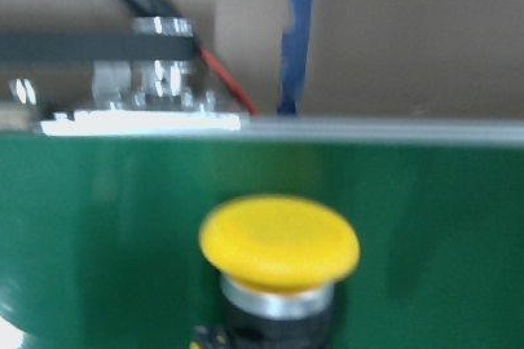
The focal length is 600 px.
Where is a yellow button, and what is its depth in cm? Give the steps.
Pixel: (280, 243)
Edges: (201, 244), (359, 244)
Span in pixels = 359 - 201 = 158 px
Physical span ≈ 4.2 cm
Depth = focal length × physical span / span in pixels = 600 × 4.2 / 158 = 15.9 cm
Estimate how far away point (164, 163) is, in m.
0.163
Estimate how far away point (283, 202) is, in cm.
16.7
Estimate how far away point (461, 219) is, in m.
0.172
